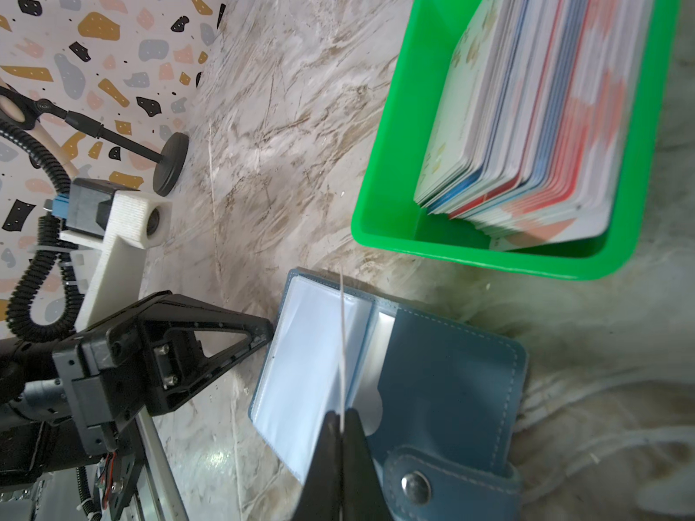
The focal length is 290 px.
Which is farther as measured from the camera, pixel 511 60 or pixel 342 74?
pixel 342 74

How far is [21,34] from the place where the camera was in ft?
1.509

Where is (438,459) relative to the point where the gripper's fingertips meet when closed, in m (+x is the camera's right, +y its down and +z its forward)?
(0.030, 0.009, -0.001)

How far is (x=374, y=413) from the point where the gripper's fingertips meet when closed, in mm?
48

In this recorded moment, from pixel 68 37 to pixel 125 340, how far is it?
63.3cm

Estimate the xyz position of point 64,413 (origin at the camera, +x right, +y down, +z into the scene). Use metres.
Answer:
(-0.168, 0.085, 0.170)

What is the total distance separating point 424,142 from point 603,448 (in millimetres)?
135

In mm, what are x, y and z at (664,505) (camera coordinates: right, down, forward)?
(91, 65, 86)

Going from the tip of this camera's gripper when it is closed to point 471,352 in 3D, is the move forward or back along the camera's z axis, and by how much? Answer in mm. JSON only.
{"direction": "forward", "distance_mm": 23}

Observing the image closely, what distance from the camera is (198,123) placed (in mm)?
502

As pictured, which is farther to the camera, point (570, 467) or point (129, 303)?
point (129, 303)

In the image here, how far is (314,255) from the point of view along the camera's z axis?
214 mm

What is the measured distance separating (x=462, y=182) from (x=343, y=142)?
13.2 cm

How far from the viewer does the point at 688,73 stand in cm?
10.5

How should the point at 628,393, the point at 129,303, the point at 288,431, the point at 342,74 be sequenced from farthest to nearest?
the point at 342,74 > the point at 129,303 > the point at 288,431 > the point at 628,393

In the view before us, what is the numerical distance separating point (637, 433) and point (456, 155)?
10.1 cm

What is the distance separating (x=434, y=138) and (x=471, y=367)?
4.00 inches

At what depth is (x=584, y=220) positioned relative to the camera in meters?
0.086

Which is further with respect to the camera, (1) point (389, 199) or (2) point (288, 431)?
(2) point (288, 431)

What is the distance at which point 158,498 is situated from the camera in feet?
0.903

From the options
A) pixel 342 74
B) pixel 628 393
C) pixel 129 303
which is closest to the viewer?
pixel 628 393

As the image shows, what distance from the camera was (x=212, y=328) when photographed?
0.195 meters

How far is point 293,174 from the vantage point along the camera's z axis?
0.259m

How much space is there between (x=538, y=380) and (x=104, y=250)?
22.9cm

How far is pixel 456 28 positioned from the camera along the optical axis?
0.153m

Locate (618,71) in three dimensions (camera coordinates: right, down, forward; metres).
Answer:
(0.078, -0.051, 0.085)

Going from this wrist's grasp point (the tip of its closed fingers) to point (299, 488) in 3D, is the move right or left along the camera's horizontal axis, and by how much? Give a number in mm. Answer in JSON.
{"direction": "left", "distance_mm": 27}
